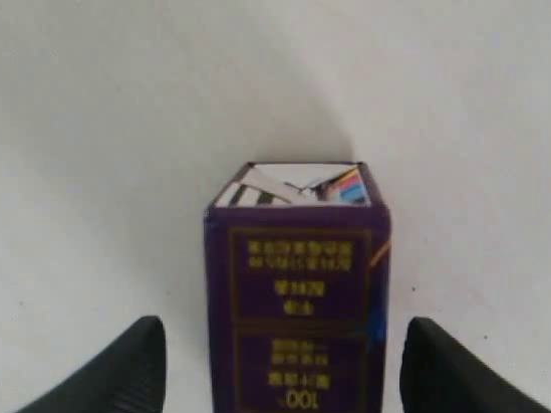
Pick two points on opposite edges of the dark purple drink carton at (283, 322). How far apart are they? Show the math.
Real size ≈ 3.3 cm
Opposite edges: (208, 322), (386, 322)
Size in the image = 386 − 208 = 178 px
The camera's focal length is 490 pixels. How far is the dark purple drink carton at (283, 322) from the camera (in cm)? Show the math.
Depth = focal length × real size / size in the image = 490 × 3.3 / 178 = 9.1 cm
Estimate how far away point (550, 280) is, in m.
0.141
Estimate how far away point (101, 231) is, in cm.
14.3
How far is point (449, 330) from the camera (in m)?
0.147
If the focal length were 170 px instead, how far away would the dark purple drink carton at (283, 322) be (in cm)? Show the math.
Depth = focal length × real size / size in the image = 170 × 3.3 / 178 = 3.2 cm
